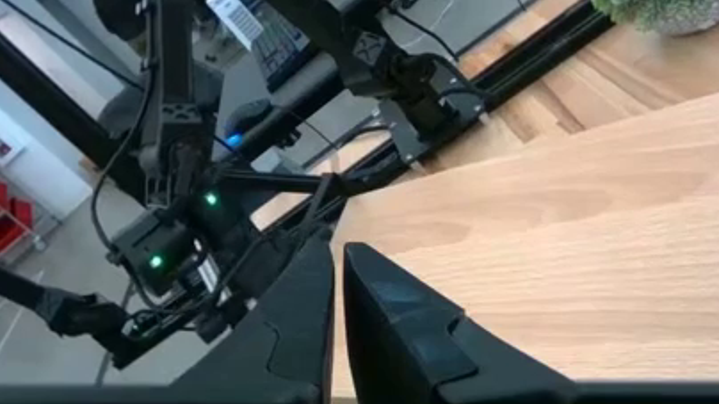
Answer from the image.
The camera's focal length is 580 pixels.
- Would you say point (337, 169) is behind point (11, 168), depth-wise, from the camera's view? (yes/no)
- No
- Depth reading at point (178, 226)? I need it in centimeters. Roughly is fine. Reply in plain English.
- Point (178, 226) sits about 57 cm away.
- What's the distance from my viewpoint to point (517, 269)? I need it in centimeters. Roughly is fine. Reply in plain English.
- The depth is 37 cm.
